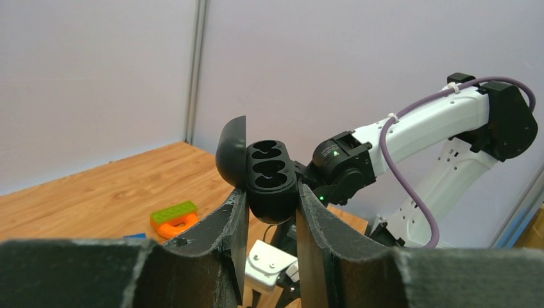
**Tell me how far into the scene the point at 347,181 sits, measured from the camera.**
In camera coordinates, the point at 347,181 has a depth of 0.357 metres.

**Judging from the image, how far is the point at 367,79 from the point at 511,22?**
A string stretched from the point at 367,79 to the point at 511,22 would measure 0.312 metres.

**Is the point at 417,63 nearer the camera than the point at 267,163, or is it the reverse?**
Weighing the point at 417,63 against the point at 267,163 for camera distance, the nearer is the point at 267,163.

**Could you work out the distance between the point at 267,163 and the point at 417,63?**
As the crow flies, the point at 267,163 to the point at 417,63 is 0.690 metres.

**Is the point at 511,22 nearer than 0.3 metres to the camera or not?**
no

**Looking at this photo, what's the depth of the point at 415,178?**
From the look of it, the point at 415,178 is 0.758 metres from the camera.

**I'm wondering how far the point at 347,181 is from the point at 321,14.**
The point at 347,181 lies at a distance from the point at 321,14 of about 0.573 metres.

